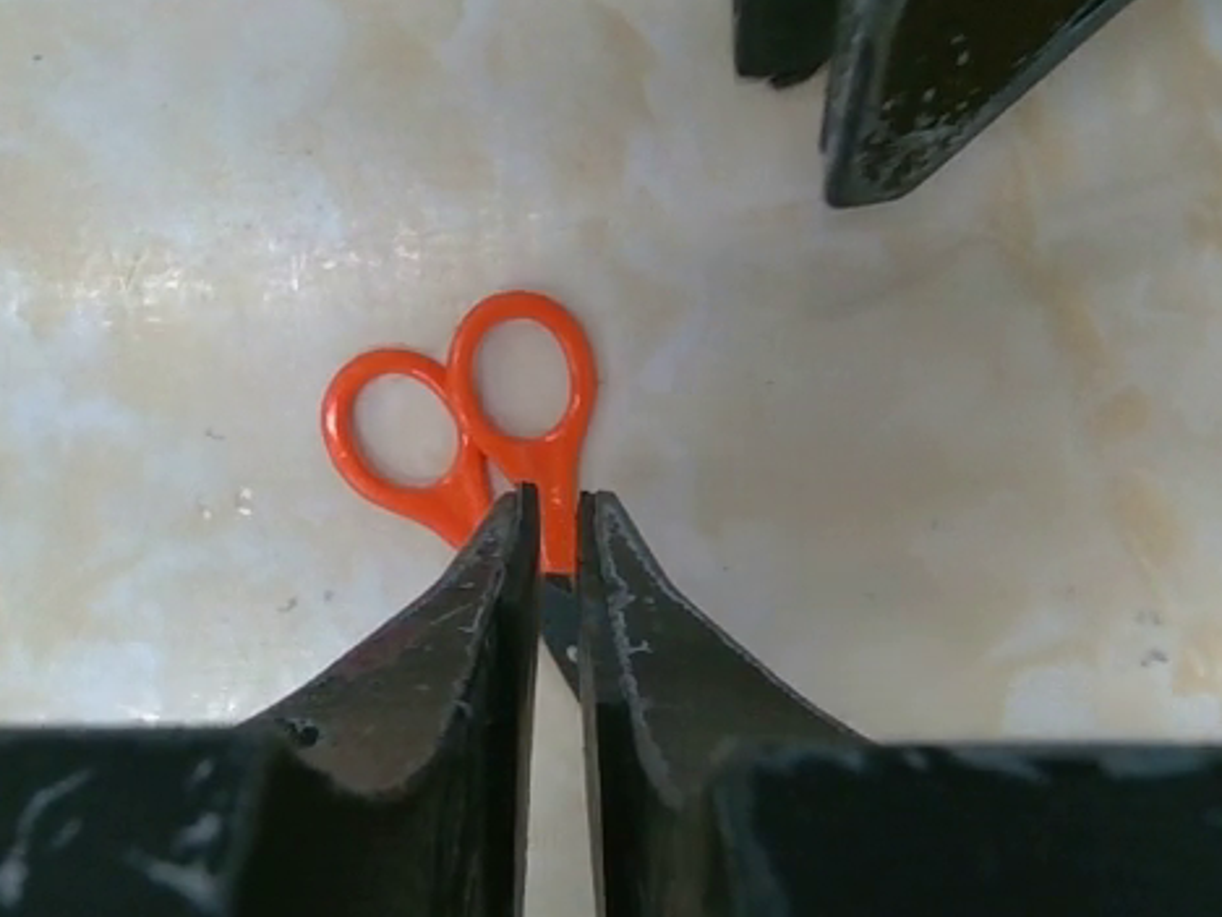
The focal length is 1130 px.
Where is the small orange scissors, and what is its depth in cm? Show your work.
Position in the image: (445, 508)
Endpoints: (322, 411), (581, 443)
Size in pixels = sqrt((581 - 322)**2 + (443 - 411)**2) = 261 px
Real size ~ 4.3 cm
Distance from the camera = focal length * real size / size in pixels = 1130 * 4.3 / 261 = 18.6 cm
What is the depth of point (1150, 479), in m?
0.190
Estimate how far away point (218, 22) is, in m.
0.183
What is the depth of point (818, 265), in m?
0.187
